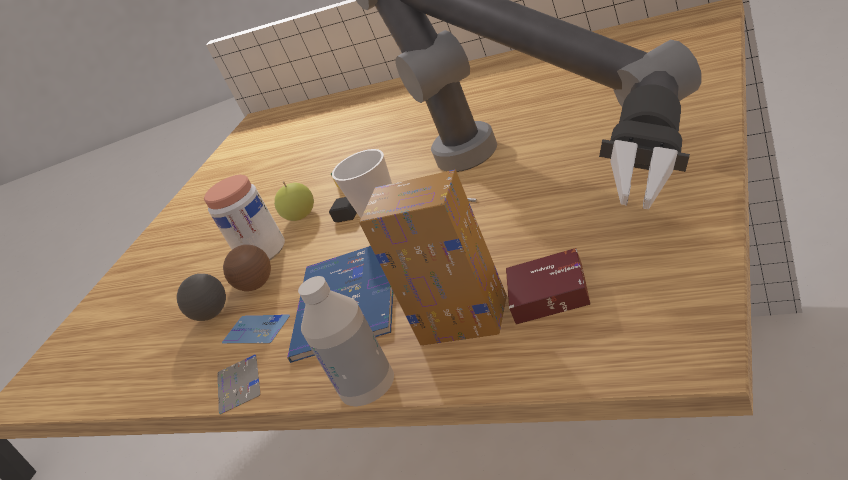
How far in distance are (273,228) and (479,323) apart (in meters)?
0.453

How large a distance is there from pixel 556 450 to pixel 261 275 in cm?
82.5

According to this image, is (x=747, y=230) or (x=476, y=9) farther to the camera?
(x=476, y=9)

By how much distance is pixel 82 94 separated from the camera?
448.2 centimetres

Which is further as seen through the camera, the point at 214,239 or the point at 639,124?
the point at 214,239

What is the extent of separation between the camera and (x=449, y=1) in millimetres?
1132

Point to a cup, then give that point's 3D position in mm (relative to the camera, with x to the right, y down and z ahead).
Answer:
[362,183], at (-85, -78, 1152)

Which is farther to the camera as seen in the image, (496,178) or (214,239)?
(214,239)

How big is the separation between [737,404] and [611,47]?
512 millimetres

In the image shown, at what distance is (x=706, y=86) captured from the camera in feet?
3.899

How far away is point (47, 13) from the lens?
4.244m

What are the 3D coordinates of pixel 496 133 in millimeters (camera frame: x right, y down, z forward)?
(115, -169, 1314)

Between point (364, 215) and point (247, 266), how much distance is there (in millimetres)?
345

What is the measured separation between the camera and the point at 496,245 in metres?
1.056

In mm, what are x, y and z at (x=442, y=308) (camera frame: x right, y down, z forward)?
(20, 75, 904)

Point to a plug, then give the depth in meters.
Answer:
(342, 210), 1.247 meters

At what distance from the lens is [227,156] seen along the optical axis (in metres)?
1.676

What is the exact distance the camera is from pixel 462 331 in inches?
36.17

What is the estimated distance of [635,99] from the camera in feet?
3.210
